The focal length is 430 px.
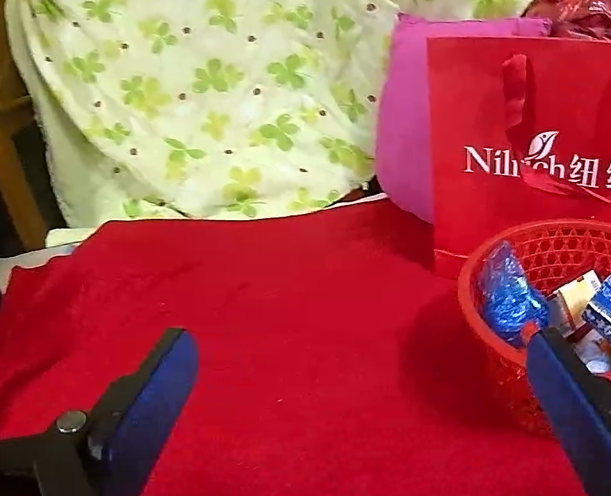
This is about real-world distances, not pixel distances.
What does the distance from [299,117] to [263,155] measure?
13.5 centimetres

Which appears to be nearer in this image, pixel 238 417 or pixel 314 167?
pixel 238 417

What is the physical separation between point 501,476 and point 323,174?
80.3 centimetres

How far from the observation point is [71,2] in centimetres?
89.2

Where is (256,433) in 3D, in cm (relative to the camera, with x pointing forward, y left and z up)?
(43.4, 5.7, -20.1)

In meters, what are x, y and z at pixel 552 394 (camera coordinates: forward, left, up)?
(0.088, -0.060, -0.038)

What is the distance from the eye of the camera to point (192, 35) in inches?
38.36

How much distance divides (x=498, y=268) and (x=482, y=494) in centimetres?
20.9

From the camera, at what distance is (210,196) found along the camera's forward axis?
0.971 meters

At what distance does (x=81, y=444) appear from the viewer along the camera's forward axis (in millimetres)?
72

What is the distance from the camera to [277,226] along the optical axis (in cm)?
86.9

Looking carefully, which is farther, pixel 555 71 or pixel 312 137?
pixel 312 137

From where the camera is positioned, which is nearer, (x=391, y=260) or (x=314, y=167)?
(x=391, y=260)

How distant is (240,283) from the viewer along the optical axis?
0.699 m

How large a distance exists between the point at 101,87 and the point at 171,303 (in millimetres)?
646

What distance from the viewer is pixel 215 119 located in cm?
103.6

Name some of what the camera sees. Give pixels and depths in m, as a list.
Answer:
- red paper bag [569,141]: 0.393 m
- red cloth [291,294]: 0.645 m

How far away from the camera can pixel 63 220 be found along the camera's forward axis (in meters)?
1.124
